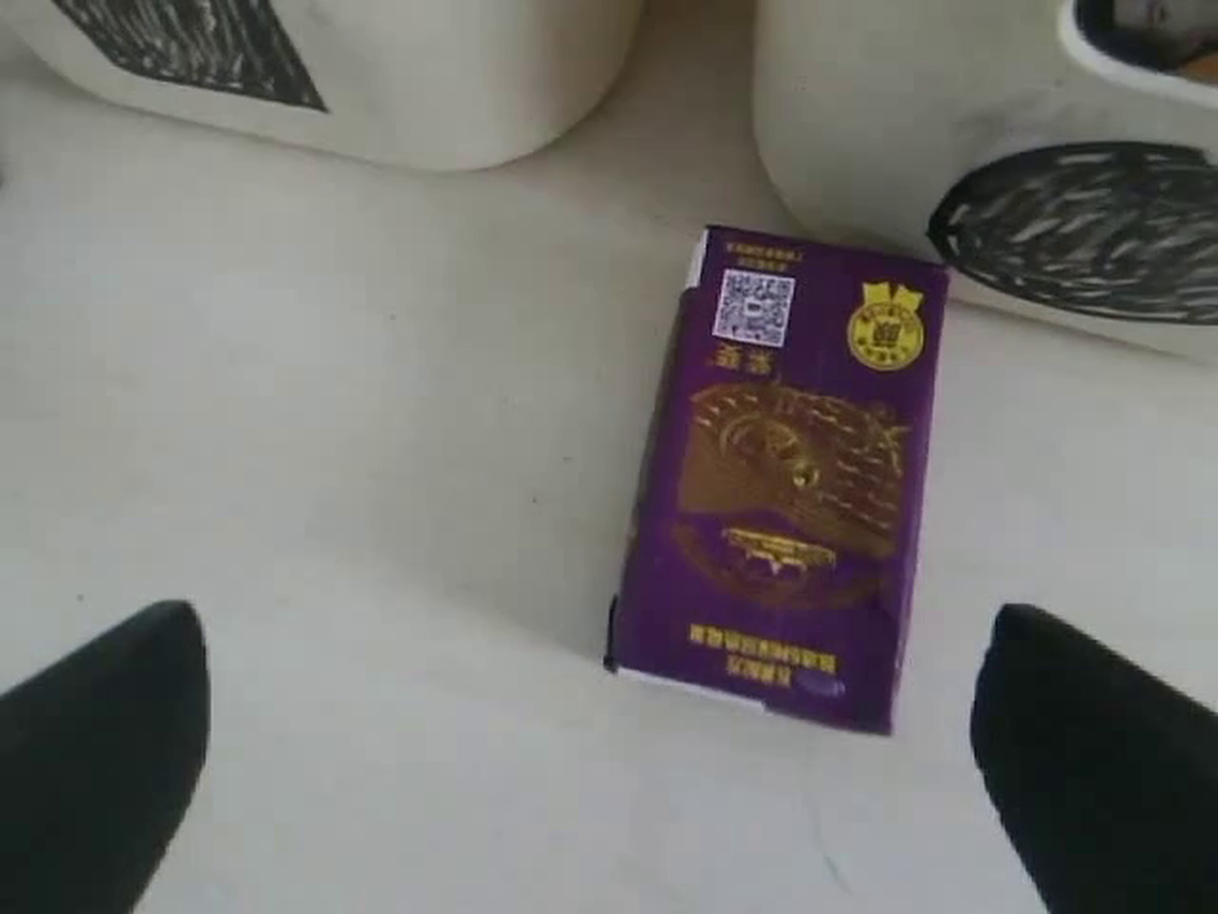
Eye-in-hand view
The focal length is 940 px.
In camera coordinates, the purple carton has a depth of 16.7 cm.
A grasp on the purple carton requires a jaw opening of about 4.9 cm.
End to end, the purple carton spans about 8.4 cm.
